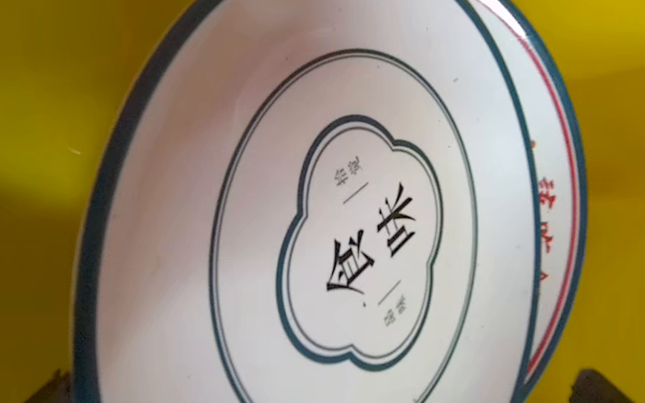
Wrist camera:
Estimate the distance between the camera and pixel (243, 283).
A) 0.065 m B) 0.015 m C) 0.136 m D) 0.031 m
=> C
What's the depth to pixel (175, 309)?
A) 0.046 m B) 0.117 m C) 0.073 m D) 0.029 m
=> B
What's farther from the viewpoint: pixel (592, 318) or pixel (505, 120)?
A) pixel (505, 120) B) pixel (592, 318)
=> B
Is pixel (485, 251) more than 0.5 m from where the picture was taken?
A) No B) Yes
=> A
How far are pixel (505, 120) and pixel (175, 309) from each other?
A) 0.132 m B) 0.073 m C) 0.040 m
=> A
Estimate how far from the lens pixel (441, 179) is.
A) 0.043 m B) 0.180 m C) 0.088 m
=> B
Compute the norm of the vector from pixel (592, 318) to pixel (243, 283).
A) 1.175 m B) 0.598 m C) 0.304 m D) 0.155 m
=> D
Depth reading at pixel (32, 326)?
A) 1.631 m B) 0.360 m C) 0.169 m D) 0.766 m
=> C
